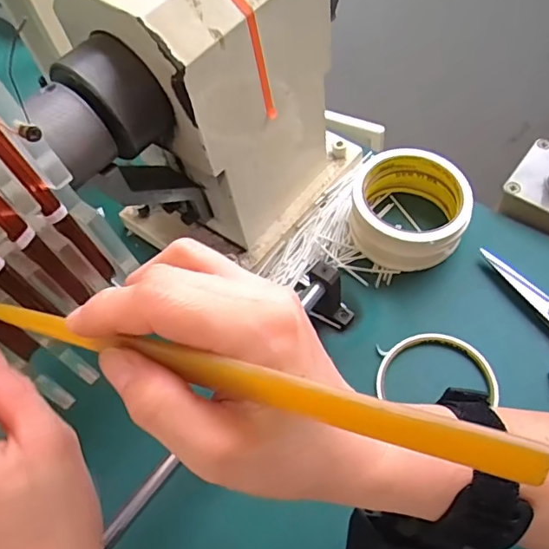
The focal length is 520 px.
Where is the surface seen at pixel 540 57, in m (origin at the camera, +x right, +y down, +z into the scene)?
(0.493, -0.401, 0.949)

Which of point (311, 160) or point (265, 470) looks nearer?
point (265, 470)

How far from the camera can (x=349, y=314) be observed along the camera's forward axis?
39.9 cm

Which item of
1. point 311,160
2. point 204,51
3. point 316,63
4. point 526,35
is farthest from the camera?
point 526,35

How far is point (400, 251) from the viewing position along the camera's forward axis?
15.67 inches

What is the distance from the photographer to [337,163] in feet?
1.541

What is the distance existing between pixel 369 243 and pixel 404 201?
79 millimetres

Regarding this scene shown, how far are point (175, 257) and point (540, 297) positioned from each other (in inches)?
12.02

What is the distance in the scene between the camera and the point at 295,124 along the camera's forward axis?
396 mm

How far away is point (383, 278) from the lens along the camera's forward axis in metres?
0.418

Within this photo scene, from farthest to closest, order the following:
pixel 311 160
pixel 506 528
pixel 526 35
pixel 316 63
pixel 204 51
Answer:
pixel 526 35, pixel 311 160, pixel 316 63, pixel 204 51, pixel 506 528

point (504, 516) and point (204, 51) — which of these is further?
point (204, 51)

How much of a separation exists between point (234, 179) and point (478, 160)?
979mm

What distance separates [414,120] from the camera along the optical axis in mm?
1260

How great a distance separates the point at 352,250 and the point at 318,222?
3.8cm

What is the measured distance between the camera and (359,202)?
405 mm

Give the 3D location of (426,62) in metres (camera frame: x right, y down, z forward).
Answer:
(0.346, -0.478, 1.186)

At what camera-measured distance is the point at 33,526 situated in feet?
0.625

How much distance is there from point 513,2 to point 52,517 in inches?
44.92

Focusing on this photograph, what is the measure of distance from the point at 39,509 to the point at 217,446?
0.080 meters

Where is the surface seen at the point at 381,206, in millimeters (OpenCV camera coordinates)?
(96, -60, 464)

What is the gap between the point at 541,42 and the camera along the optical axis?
943 millimetres

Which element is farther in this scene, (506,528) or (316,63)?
(316,63)
